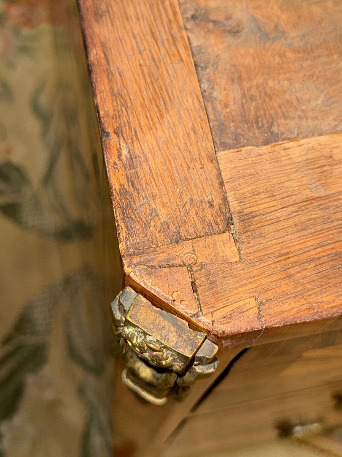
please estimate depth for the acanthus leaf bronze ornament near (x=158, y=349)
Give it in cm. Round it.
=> 31
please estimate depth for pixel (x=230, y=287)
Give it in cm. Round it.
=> 31
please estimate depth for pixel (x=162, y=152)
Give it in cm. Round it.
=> 33
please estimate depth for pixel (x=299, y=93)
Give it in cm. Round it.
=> 34
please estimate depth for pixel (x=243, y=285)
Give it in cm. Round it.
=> 31
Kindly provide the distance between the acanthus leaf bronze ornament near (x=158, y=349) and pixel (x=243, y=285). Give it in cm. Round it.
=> 5
